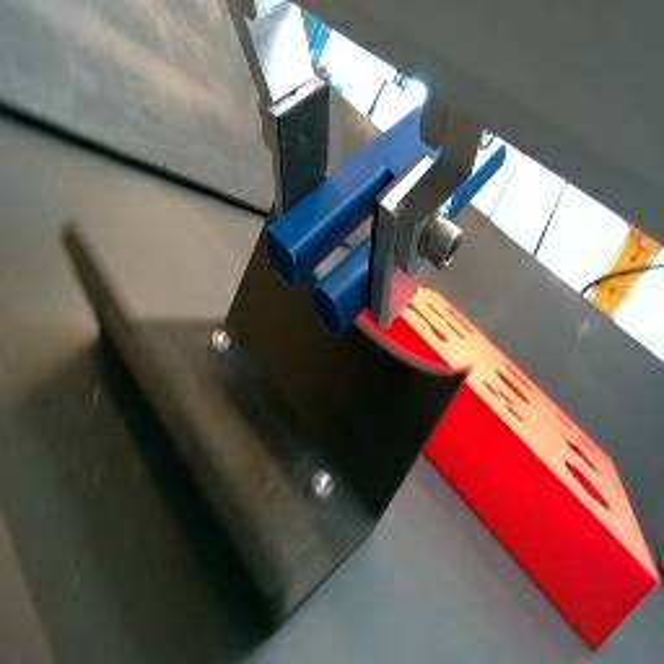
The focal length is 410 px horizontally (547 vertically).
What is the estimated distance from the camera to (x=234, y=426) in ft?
0.571

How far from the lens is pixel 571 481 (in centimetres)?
25.8

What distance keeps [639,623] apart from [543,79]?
0.377 metres

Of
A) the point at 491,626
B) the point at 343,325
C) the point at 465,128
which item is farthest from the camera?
the point at 491,626

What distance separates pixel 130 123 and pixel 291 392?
9.43 inches

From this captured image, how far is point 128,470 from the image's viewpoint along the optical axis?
0.451 ft

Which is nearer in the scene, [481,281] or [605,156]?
[605,156]

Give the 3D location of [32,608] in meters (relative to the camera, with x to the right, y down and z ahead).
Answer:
(-0.070, 0.050, 0.097)

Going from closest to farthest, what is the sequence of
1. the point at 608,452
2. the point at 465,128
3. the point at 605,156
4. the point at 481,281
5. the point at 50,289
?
the point at 605,156, the point at 465,128, the point at 50,289, the point at 608,452, the point at 481,281

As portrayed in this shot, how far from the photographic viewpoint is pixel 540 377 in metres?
0.531

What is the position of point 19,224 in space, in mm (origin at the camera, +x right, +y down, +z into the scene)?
(-147, -39, 193)

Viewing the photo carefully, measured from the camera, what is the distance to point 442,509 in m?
0.249

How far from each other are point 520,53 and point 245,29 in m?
0.083

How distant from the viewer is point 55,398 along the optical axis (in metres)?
0.140

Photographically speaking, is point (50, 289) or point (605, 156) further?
point (50, 289)

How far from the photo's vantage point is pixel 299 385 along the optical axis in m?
0.209

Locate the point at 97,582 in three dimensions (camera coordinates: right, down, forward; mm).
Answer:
(-61, 51, 109)

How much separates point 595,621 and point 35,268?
0.332 meters

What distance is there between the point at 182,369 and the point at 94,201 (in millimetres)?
136

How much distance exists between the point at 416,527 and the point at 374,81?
2.437 metres

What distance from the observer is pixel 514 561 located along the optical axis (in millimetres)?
258

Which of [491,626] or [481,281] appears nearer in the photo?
[491,626]

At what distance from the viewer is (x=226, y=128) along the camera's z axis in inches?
16.87
